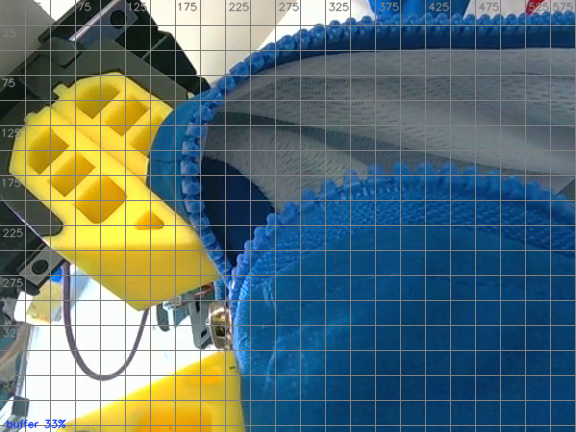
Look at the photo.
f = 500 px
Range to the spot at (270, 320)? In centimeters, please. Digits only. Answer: 6.4
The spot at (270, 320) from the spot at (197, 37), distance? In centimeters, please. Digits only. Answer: 67.3
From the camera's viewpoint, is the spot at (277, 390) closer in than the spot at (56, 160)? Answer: Yes.
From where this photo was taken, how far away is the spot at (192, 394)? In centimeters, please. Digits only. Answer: 7.4
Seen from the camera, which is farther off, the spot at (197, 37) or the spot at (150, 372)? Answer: spot at (197, 37)
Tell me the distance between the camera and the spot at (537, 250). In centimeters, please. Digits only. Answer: 6.6
